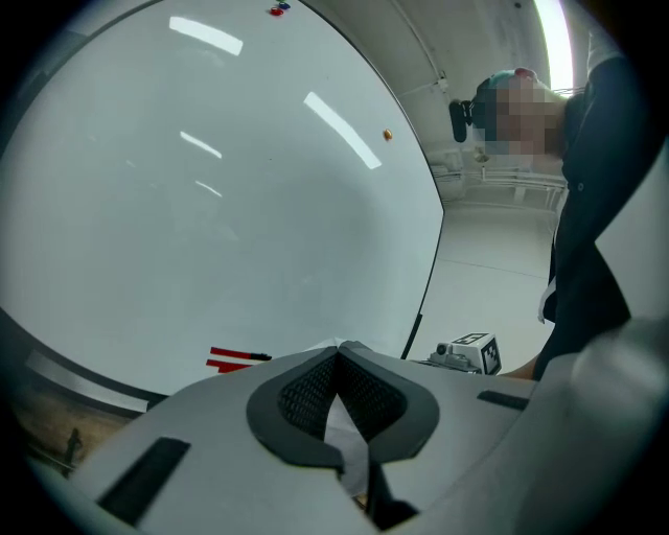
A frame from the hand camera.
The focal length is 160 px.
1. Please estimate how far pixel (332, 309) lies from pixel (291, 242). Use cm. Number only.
15.3
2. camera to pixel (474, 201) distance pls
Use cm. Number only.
179.2
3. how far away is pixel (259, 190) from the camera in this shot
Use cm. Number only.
18.4
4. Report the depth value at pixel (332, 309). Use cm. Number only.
30.2
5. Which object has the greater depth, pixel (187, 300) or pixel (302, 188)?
pixel (302, 188)
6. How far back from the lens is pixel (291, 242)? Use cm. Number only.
22.6
